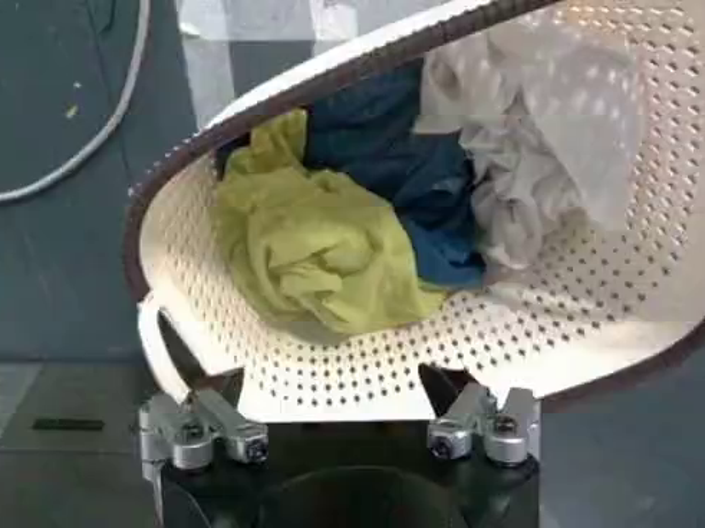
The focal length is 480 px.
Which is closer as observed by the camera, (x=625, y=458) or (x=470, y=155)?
(x=470, y=155)

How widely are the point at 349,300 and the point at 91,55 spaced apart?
0.387 m

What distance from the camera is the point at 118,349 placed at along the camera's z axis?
2.212 feet

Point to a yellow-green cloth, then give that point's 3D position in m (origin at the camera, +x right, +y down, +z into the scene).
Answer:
(318, 256), at (-0.033, -0.007, 0.439)

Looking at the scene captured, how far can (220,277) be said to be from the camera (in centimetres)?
44.4

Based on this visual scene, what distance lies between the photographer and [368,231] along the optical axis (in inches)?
17.52

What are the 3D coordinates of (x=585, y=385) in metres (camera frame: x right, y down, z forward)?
(0.189, 0.099, 0.399)

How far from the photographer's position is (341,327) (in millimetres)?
452

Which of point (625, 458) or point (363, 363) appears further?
point (625, 458)

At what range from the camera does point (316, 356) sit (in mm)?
464

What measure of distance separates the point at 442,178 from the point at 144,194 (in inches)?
11.03

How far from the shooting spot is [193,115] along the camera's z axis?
0.538m

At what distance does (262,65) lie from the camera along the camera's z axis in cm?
52.1

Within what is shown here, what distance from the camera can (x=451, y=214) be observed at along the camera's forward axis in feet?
1.588

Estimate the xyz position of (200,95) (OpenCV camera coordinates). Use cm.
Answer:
(-17.4, -19.2, 52.8)

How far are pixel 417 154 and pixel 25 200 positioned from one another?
47.9 cm

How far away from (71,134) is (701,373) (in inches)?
36.99

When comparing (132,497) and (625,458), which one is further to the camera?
(625,458)
